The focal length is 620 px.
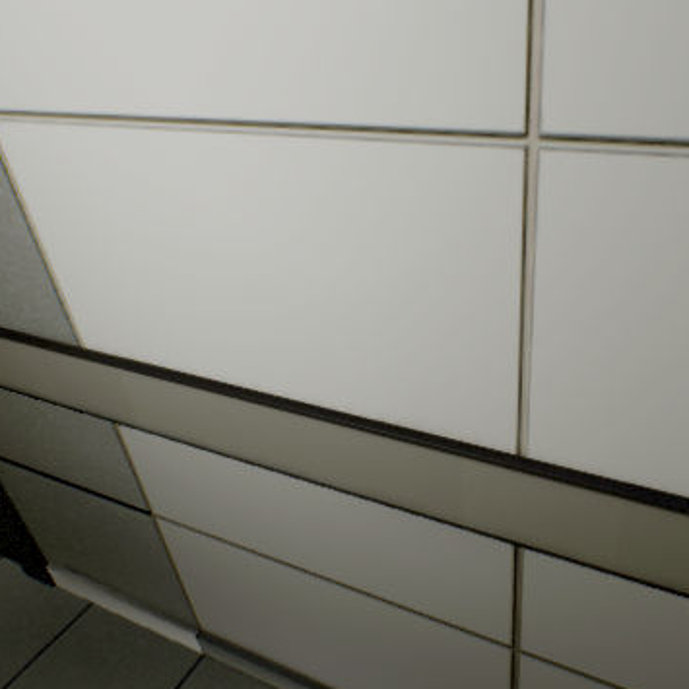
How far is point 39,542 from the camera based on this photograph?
227 cm

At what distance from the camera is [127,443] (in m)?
1.58

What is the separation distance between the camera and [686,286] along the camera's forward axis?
69 cm

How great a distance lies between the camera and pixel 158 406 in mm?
1332

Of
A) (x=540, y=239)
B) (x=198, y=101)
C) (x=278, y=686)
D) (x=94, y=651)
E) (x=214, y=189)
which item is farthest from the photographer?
(x=94, y=651)

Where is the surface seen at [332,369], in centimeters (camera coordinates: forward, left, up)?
(108, 1, -4)

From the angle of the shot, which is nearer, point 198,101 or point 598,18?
point 598,18

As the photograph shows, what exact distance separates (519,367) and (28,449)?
1.56m

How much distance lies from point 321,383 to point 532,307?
17.0 inches

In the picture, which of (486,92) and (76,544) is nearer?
(486,92)

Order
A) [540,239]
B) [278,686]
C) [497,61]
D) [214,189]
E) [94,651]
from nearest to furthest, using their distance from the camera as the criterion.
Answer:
1. [497,61]
2. [540,239]
3. [214,189]
4. [278,686]
5. [94,651]

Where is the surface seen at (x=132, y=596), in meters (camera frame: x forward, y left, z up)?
(2.11, 0.67, -0.83)

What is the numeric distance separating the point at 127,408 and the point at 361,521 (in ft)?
1.84

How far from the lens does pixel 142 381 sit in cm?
131

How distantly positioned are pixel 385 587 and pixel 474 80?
1038 millimetres

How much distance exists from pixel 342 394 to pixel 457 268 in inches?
13.8

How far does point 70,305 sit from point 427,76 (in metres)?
0.96

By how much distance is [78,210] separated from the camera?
4.00 feet

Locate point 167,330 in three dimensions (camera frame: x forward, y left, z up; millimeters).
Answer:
(1265, 332, 24)

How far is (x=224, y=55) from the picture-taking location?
88cm

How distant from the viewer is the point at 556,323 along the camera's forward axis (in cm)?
80

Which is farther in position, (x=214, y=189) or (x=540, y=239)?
(x=214, y=189)

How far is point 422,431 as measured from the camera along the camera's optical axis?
1000mm
